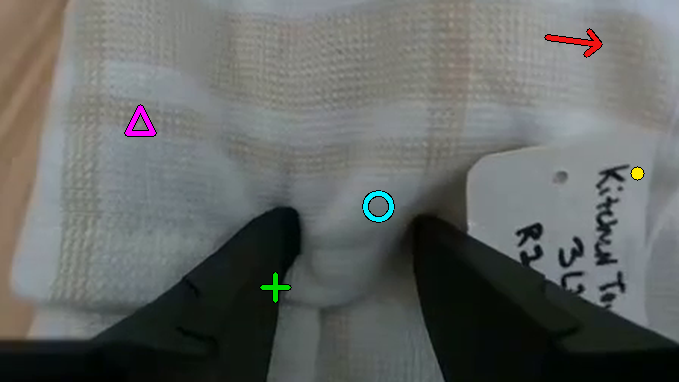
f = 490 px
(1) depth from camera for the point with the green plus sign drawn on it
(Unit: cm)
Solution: 9.2 cm
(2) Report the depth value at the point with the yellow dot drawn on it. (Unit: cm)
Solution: 10.8 cm
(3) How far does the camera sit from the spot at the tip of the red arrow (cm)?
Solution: 11.0 cm
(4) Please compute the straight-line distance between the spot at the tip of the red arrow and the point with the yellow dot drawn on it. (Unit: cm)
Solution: 2.9 cm
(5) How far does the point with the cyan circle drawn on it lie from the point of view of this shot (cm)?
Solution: 10.4 cm
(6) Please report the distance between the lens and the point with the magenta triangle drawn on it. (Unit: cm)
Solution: 9.2 cm
